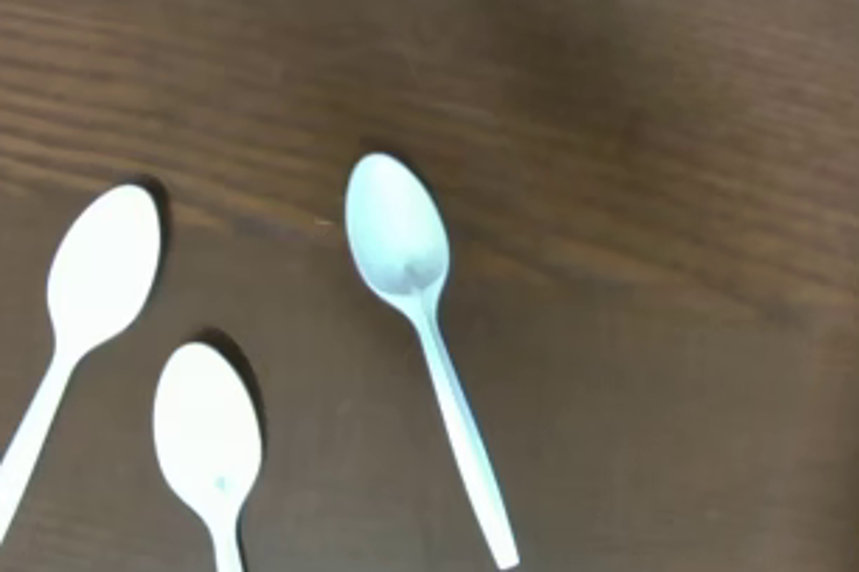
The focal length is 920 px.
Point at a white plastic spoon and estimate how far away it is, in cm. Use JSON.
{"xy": [391, 214], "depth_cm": 36.1}
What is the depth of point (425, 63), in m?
0.386
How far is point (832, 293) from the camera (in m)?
0.388
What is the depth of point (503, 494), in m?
0.357
